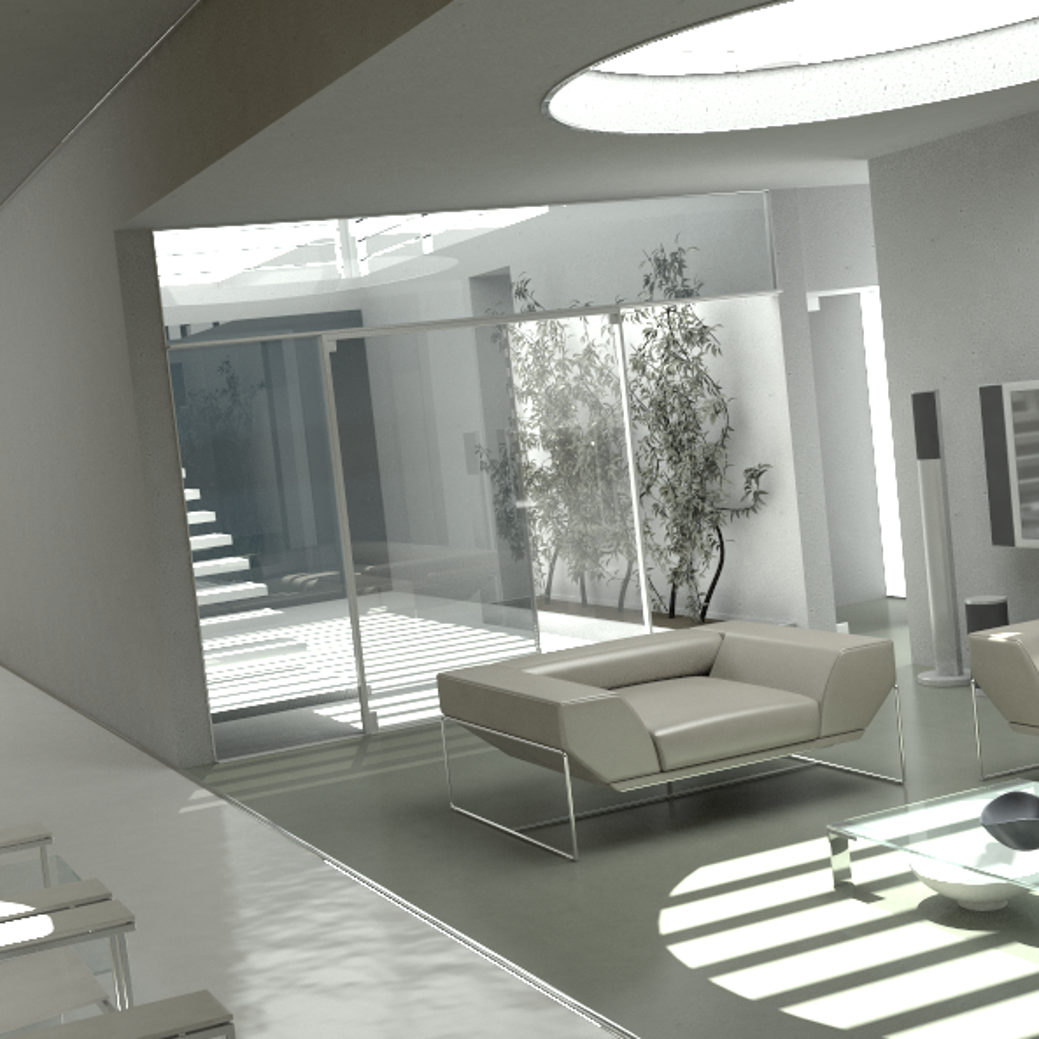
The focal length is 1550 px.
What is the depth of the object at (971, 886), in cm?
460.4
